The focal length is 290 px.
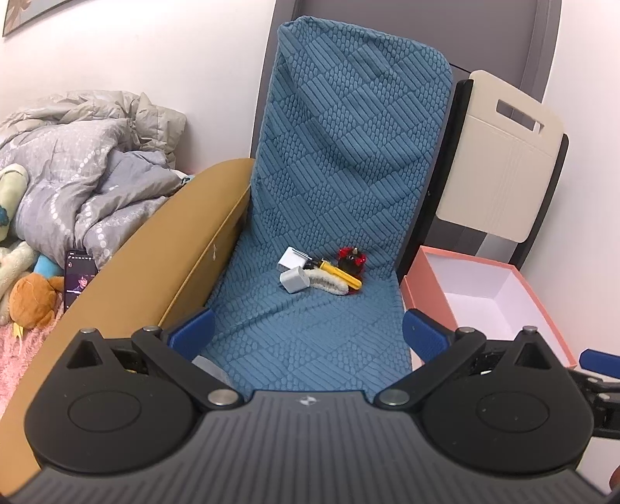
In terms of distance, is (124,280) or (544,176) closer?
(124,280)

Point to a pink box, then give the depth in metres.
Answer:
(426, 271), 0.540 metres

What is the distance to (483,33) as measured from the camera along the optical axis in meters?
0.651

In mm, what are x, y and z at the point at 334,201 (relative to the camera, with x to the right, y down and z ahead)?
(50, -89, 589)

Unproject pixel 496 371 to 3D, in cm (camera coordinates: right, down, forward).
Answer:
(5.1, 3.5, 6.2)

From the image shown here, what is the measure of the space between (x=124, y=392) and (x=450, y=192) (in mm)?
617

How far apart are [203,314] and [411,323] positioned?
9.7 centimetres

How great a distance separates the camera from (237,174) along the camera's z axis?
1.902 ft

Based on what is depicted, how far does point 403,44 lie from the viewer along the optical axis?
425 mm

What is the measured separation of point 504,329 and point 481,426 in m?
0.714

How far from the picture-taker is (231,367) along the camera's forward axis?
40.3cm

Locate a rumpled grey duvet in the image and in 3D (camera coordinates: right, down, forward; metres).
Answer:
(85, 182), at (-0.472, -0.132, 0.467)

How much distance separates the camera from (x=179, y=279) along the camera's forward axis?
0.343 meters

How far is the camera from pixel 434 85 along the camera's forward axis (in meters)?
0.456

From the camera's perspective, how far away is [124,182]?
1.696ft

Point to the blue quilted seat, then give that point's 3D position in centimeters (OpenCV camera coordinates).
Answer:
[310, 330], at (0.1, 15.0, 50.0)

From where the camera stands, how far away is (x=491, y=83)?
43.1cm

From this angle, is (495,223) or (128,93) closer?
(495,223)

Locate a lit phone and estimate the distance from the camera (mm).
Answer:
(78, 279), 388 mm

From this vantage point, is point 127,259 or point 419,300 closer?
point 127,259

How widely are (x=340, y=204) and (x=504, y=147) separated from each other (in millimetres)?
386

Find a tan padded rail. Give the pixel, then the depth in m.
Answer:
(147, 279), 0.323 m
